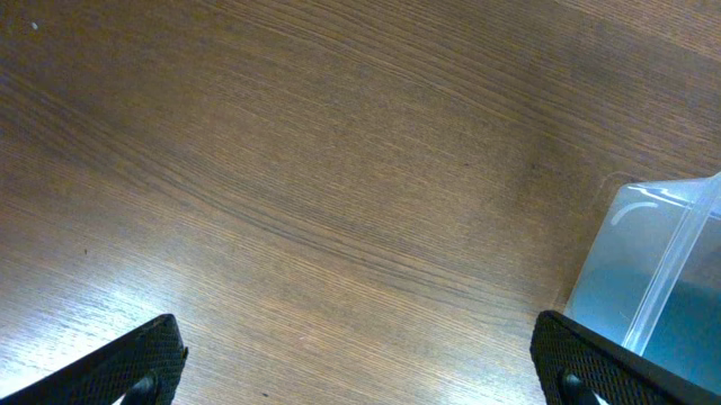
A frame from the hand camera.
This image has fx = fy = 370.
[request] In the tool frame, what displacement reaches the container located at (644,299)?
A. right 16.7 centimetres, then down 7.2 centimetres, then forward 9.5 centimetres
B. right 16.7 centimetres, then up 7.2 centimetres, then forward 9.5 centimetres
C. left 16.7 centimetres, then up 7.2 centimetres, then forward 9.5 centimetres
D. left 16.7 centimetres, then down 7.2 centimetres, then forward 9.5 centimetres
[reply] A.
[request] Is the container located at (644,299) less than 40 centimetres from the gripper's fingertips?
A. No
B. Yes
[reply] B.
